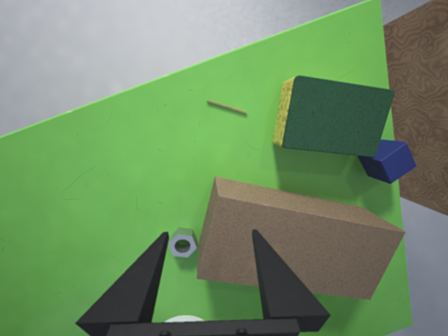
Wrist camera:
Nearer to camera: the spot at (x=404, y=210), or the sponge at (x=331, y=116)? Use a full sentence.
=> Between the spot at (x=404, y=210) and the sponge at (x=331, y=116), the one more in the foreground is the sponge at (x=331, y=116).
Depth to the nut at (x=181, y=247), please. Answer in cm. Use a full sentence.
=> The distance from the camera to the nut at (x=181, y=247) is 25.7 cm.
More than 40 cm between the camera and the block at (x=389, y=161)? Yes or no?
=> No.
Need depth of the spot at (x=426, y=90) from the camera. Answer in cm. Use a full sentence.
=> From the lens, the spot at (x=426, y=90) is about 49.3 cm away.
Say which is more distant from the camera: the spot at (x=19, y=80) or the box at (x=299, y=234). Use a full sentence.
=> Out of the spot at (x=19, y=80) and the box at (x=299, y=234), the one further from the camera is the spot at (x=19, y=80).
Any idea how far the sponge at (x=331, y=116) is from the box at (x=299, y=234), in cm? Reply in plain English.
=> Straight-line distance, the sponge at (x=331, y=116) to the box at (x=299, y=234): 12.9 cm.
